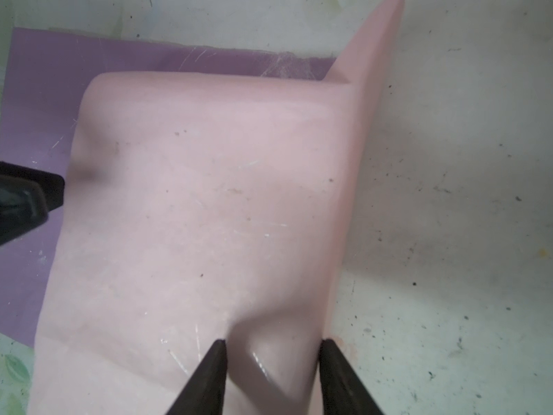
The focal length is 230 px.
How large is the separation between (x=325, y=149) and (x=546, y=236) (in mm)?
154

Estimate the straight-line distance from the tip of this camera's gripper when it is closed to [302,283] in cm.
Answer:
3.1

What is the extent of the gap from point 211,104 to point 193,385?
0.097 meters

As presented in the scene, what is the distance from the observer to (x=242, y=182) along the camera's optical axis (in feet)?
0.314

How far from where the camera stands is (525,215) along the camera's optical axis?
142 millimetres

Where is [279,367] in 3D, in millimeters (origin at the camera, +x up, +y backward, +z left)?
(-56, -84, -1)

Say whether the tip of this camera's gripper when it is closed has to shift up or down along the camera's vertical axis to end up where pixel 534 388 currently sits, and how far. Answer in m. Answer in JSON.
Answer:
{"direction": "down", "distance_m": 0.044}

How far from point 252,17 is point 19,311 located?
332 millimetres

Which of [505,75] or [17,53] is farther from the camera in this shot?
[17,53]

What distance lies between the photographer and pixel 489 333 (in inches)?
5.50

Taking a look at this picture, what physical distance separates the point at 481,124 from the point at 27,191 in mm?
231

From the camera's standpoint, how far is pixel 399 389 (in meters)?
0.147

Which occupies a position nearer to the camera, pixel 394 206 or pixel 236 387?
pixel 236 387

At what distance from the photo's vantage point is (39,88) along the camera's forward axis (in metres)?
0.234

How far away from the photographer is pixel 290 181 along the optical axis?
0.091m

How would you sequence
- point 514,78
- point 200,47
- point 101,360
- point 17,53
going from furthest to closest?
1. point 17,53
2. point 200,47
3. point 514,78
4. point 101,360

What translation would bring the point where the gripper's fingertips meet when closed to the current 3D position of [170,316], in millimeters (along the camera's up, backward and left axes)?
(10, -7, 44)

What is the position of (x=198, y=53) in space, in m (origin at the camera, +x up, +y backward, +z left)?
(0.119, -0.198, 0.065)

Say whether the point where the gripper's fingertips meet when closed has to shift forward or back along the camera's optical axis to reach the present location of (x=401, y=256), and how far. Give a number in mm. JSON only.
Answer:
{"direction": "forward", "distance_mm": 62}

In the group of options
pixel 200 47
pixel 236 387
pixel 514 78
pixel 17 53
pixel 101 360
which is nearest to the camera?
pixel 236 387

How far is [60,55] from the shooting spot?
232mm

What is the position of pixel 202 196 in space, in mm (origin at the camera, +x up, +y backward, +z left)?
(4, -100, 32)

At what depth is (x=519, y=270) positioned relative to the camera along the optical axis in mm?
140

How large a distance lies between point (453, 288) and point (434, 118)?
0.103 meters

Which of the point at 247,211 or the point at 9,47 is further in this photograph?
the point at 9,47

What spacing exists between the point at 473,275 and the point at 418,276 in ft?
0.103

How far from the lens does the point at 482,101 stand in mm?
152
